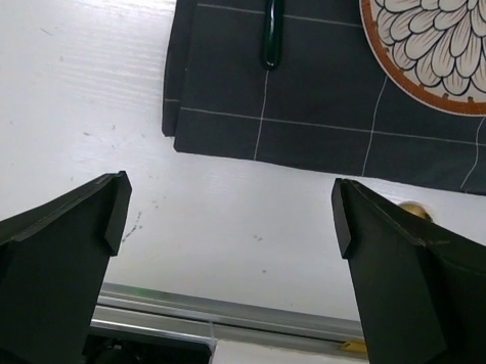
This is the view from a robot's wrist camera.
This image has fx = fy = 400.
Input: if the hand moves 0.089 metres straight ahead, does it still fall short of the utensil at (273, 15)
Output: Yes
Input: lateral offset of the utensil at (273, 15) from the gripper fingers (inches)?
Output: 1.1 right
